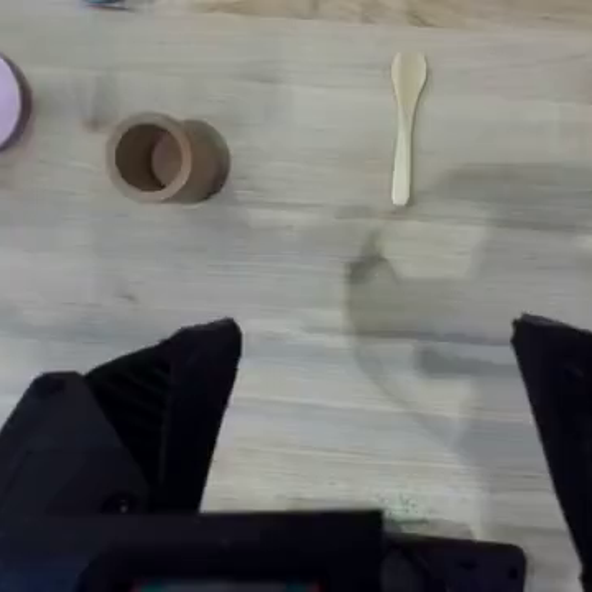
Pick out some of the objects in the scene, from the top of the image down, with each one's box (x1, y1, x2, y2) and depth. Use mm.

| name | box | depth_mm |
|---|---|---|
| wooden spoon | [391, 53, 428, 207] | 426 |
| brown cup | [107, 112, 230, 202] | 440 |

